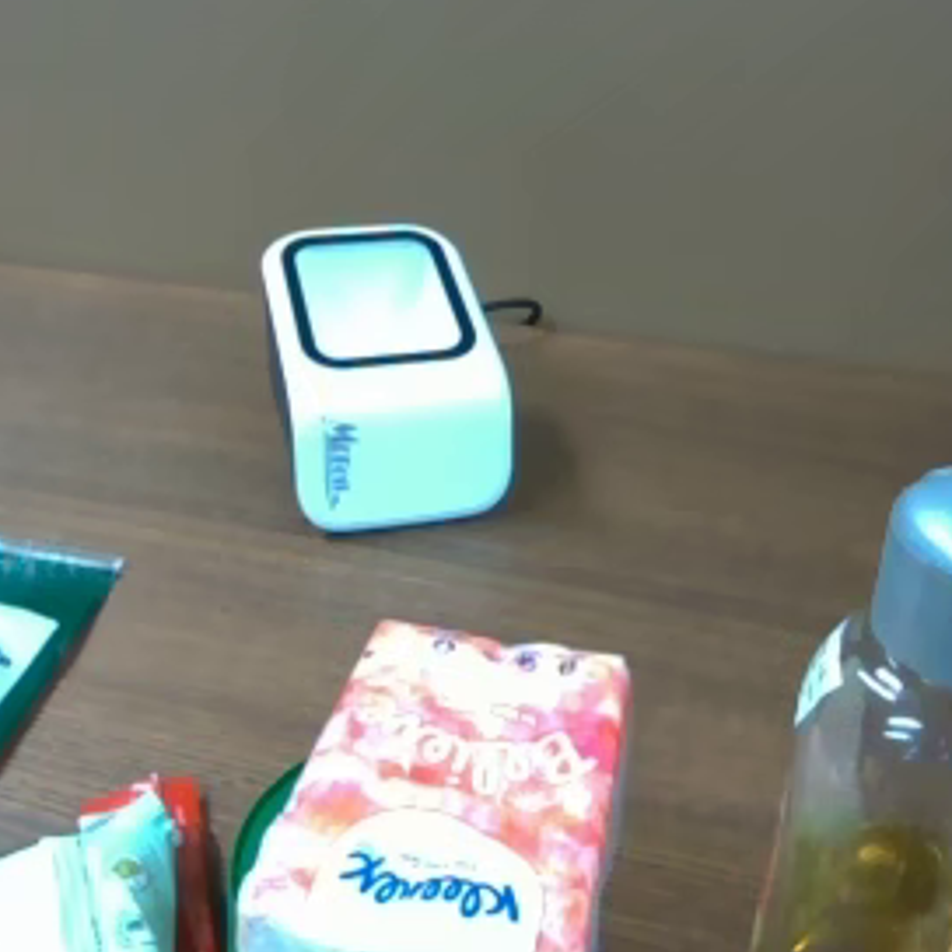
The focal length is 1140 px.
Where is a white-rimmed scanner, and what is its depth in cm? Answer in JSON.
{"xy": [386, 355], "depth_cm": 45.5}
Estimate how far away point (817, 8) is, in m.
0.541
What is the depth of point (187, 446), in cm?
51.5
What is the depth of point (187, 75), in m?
0.635
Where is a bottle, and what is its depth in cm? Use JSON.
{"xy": [939, 666], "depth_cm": 17.7}
